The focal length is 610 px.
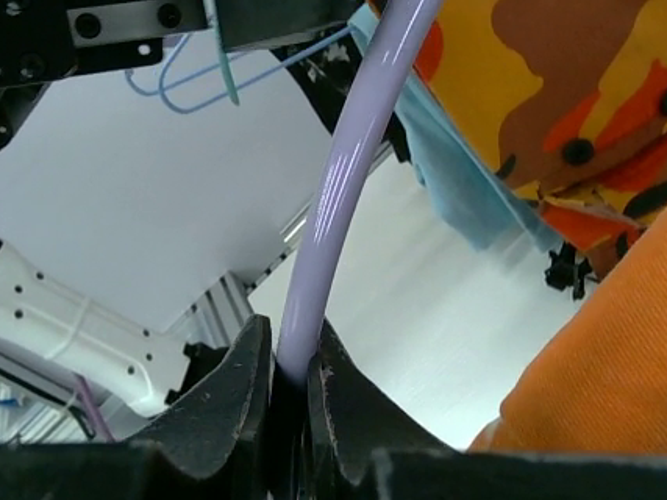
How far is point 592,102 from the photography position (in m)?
0.392

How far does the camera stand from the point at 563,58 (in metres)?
0.375

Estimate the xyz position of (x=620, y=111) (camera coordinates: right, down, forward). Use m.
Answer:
(0.185, -0.089, 0.399)

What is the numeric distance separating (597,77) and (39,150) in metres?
0.622

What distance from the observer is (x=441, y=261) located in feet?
2.106

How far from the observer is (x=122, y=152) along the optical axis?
76.4cm

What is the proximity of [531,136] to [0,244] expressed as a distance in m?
0.395

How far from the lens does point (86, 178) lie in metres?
0.762

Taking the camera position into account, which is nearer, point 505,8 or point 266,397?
point 266,397

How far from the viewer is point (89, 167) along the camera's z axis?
0.757m

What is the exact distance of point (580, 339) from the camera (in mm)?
129

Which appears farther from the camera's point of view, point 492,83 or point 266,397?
point 492,83

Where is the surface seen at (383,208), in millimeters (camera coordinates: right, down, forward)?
(61, -51, 754)

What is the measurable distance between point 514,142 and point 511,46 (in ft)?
0.210

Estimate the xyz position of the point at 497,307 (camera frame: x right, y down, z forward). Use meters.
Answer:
(0.149, 0.052, 0.564)

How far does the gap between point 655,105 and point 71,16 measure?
382 millimetres

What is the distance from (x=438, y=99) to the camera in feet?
1.258

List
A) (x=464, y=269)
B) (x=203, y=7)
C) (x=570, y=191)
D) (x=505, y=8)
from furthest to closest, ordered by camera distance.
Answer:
(x=464, y=269) → (x=570, y=191) → (x=505, y=8) → (x=203, y=7)

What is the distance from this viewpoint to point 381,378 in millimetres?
600

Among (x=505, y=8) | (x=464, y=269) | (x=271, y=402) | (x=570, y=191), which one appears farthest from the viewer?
(x=464, y=269)

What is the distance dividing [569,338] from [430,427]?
42.5 cm

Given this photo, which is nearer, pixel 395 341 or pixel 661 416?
pixel 661 416

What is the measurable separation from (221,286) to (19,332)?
1.409 ft
